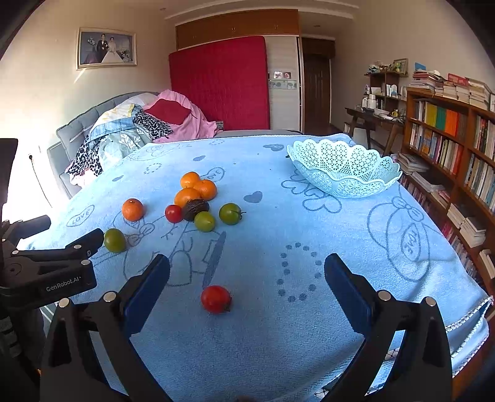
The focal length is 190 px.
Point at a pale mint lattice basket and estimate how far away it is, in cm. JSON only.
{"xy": [344, 170], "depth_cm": 36.8}
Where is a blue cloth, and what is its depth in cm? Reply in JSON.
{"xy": [286, 338], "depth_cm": 12.7}
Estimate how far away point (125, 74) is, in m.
1.759
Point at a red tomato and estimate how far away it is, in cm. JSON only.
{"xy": [215, 297], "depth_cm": 14.9}
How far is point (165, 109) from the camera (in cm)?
170.8
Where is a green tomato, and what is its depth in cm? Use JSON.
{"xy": [203, 221], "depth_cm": 24.1}
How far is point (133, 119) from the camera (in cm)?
115.0
